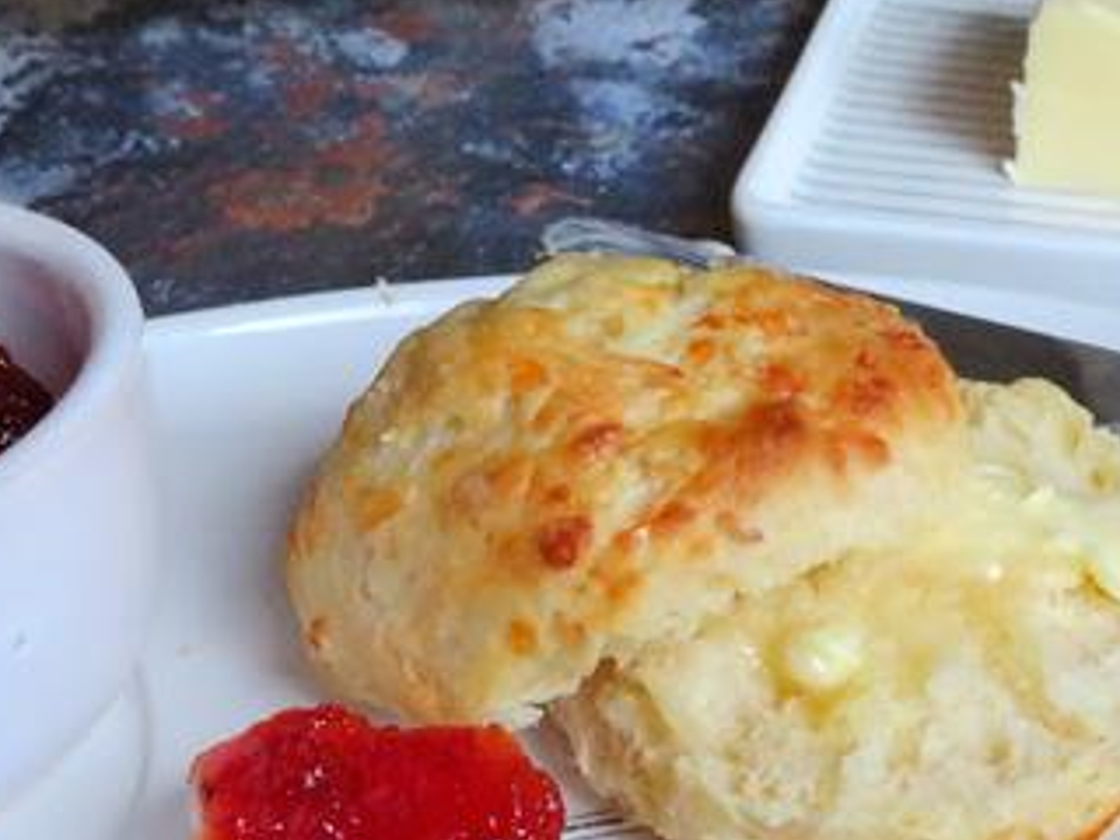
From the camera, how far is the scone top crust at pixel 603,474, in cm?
Estimated at 30.2 cm.
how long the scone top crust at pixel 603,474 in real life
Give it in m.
About 0.066 m.
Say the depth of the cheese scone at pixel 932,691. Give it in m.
Depth: 0.298 m.
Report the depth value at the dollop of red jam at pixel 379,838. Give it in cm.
Around 28.6 cm.
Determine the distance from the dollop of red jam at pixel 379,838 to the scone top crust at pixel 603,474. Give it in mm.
About 41 mm apart.
